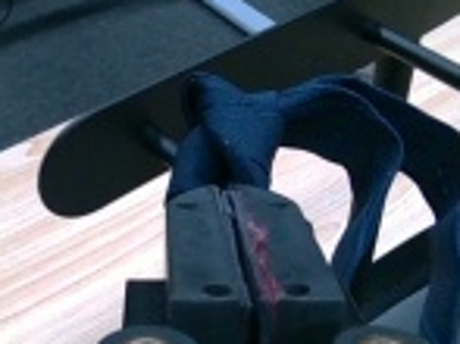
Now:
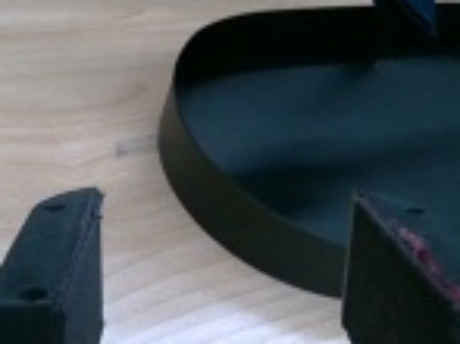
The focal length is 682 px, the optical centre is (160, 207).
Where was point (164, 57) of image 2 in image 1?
out of view
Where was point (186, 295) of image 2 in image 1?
out of view
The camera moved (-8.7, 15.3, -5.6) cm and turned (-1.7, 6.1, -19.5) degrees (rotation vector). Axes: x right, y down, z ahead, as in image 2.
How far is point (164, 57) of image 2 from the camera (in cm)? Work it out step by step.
Match in image 1: out of view, so can't triangulate
Depth by eye ≈ 34.5 cm
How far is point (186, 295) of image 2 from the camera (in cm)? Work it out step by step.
Match in image 1: out of view, so can't triangulate
Depth by eye ≈ 25.0 cm
